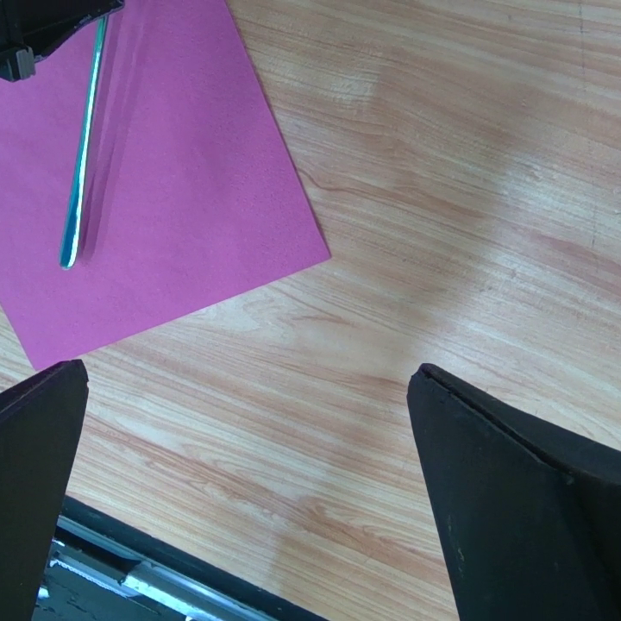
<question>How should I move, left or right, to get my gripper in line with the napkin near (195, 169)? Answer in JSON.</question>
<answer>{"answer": "left"}</answer>
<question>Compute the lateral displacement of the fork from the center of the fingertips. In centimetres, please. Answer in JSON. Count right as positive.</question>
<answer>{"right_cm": -8.8}</answer>
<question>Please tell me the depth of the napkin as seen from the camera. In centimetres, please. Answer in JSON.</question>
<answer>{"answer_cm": 28.3}</answer>
